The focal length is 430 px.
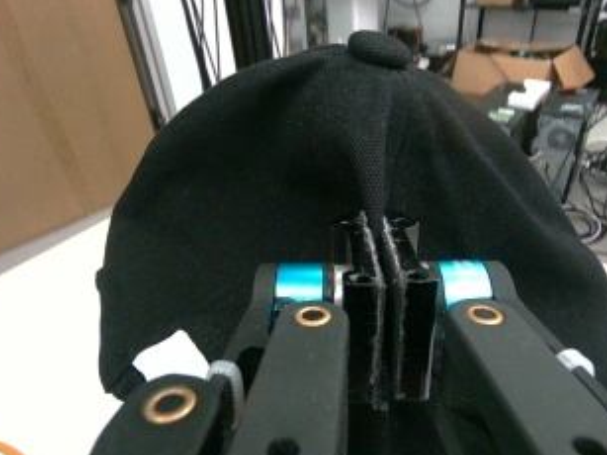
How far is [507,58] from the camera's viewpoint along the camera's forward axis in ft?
6.939

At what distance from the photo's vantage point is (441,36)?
9.735 feet

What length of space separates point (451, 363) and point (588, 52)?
2.855 m

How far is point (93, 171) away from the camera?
1.649 meters

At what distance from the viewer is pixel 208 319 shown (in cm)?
14.6

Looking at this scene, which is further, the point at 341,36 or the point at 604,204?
the point at 341,36

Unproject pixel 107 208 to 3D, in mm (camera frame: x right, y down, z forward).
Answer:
(-770, -73, 1733)

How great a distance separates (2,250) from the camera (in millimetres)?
1562

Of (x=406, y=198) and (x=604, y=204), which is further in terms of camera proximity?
(x=604, y=204)

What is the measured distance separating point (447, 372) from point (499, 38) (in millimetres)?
3166

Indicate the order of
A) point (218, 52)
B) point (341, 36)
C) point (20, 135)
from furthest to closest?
point (341, 36) → point (20, 135) → point (218, 52)

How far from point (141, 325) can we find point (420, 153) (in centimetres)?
10.9

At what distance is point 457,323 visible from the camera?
2.72 inches

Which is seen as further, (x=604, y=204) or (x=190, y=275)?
(x=604, y=204)

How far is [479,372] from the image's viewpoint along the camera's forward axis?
0.195 ft

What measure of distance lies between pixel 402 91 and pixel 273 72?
4.1cm

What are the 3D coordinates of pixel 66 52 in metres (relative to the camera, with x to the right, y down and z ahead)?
(-0.776, -0.574, 1.446)

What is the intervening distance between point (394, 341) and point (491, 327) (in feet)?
0.072

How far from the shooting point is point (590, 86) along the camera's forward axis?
2.313 meters

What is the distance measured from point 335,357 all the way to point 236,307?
0.287 ft

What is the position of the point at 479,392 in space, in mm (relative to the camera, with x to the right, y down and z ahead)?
(25, 24, 60)

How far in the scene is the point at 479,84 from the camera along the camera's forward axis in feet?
7.338

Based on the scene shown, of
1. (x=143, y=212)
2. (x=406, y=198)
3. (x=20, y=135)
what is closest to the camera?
(x=406, y=198)
